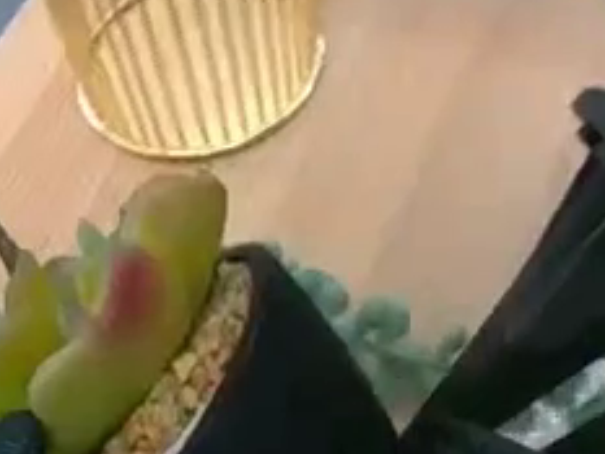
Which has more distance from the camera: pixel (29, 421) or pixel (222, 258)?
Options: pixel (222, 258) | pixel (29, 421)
pixel (222, 258)

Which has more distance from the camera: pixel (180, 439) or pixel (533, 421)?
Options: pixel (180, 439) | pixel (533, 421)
pixel (533, 421)

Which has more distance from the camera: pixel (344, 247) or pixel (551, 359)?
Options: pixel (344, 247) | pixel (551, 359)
pixel (344, 247)

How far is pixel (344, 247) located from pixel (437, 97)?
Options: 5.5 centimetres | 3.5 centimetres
5.5 centimetres

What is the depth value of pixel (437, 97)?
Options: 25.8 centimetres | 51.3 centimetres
25.8 centimetres

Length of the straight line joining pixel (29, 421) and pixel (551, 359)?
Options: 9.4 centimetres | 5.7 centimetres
9.4 centimetres

